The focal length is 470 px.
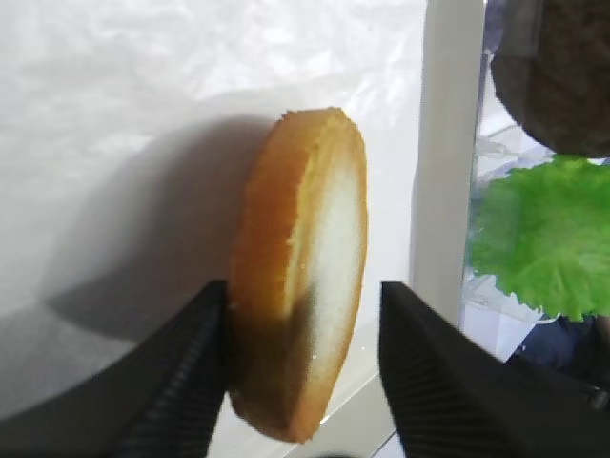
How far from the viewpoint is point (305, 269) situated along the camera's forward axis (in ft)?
0.36

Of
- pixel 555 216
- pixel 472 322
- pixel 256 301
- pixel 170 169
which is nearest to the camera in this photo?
pixel 256 301

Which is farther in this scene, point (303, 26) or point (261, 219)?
point (303, 26)

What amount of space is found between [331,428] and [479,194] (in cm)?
15.9

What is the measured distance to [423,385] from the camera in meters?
0.09

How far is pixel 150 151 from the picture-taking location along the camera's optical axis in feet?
0.42

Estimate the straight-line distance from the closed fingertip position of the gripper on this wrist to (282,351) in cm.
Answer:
1.9

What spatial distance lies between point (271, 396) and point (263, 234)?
38 millimetres

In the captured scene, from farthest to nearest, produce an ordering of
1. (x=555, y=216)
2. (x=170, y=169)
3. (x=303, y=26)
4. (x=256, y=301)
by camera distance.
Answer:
(x=555, y=216), (x=303, y=26), (x=170, y=169), (x=256, y=301)

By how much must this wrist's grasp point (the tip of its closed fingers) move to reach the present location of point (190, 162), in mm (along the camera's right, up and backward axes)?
(-36, 41, -19)

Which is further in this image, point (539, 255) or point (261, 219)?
point (539, 255)

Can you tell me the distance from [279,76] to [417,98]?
0.09 meters

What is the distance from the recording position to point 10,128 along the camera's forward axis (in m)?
0.10

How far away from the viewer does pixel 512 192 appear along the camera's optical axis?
0.902 ft

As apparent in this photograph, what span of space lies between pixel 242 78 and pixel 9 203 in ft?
0.24

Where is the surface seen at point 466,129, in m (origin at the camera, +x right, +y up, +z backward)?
(0.076, 0.037, -0.221)

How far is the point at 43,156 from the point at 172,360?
2.46 inches

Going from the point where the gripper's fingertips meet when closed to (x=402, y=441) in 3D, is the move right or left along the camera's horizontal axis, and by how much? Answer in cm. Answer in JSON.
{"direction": "right", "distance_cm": 2.0}

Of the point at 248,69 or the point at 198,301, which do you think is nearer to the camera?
the point at 198,301

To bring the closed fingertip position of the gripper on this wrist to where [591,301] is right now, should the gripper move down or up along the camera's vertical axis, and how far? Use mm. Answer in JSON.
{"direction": "down", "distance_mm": 29}

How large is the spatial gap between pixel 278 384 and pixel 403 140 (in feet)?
0.48

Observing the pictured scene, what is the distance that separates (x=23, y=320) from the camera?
116 millimetres

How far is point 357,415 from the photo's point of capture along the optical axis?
9.37 inches

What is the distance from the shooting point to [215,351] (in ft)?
0.34

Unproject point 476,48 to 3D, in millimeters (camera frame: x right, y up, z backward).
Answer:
(75, 70, -207)

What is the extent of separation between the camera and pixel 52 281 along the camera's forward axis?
4.68 inches

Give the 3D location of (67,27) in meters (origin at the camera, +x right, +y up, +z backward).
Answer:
(-0.055, 0.041, -0.108)
